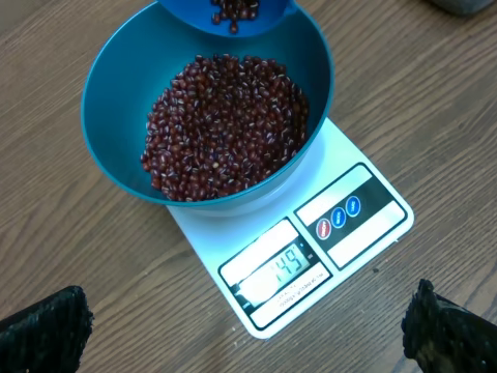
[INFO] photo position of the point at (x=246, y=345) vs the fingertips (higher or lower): lower
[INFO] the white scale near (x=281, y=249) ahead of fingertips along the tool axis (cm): 13.8
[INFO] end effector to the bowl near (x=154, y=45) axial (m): 0.215
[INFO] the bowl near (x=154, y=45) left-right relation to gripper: left
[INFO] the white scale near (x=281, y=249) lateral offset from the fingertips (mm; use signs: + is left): -21
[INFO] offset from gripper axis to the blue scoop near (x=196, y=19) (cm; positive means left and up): 4.4, 7.5
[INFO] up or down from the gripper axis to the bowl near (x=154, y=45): up
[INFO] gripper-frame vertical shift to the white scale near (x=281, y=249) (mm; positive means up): -82
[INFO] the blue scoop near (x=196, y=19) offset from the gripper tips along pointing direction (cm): 21.6
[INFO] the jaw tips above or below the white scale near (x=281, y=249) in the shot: below
